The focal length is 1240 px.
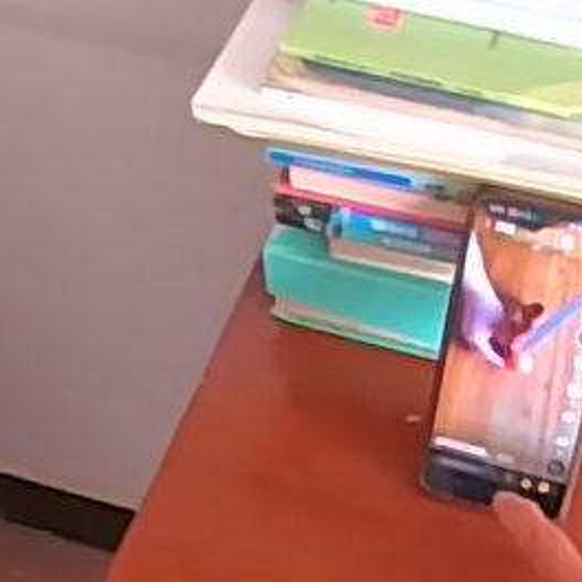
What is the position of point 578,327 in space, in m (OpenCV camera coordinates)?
(0.134, 0.017, 0.571)

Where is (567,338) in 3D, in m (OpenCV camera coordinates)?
(0.130, 0.022, 0.574)

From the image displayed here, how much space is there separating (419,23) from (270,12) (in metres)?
0.08

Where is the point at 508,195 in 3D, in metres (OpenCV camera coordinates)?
(0.099, -0.044, 0.560)

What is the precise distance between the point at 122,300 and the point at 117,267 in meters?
0.04

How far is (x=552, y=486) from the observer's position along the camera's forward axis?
0.61 m

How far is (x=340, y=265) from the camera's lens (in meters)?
0.67

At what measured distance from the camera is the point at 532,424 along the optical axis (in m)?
0.60

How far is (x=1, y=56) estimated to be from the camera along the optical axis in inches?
36.33

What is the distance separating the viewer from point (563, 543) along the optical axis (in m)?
0.52

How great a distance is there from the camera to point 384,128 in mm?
553

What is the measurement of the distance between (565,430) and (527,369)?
0.119 ft

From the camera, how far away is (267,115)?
568 mm

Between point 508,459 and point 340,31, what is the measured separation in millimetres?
222

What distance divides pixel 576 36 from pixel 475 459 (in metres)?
0.21

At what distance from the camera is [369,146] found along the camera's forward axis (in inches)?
22.21

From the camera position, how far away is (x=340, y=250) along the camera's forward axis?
25.92 inches

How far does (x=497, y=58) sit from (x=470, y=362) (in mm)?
146
